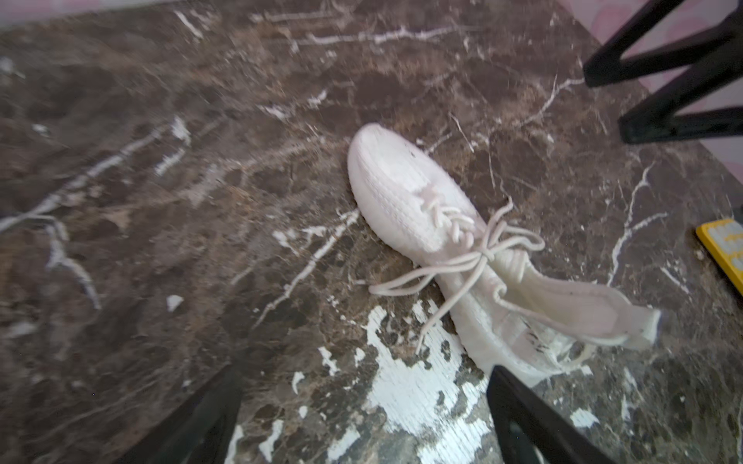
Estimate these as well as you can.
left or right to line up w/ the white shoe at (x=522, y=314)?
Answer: right
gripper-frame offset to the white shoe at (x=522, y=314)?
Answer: right 0.104 metres, down 0.031 metres, forward 0.063 metres
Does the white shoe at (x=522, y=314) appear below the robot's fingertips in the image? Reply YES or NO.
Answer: NO
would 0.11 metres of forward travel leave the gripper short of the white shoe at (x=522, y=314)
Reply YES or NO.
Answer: NO
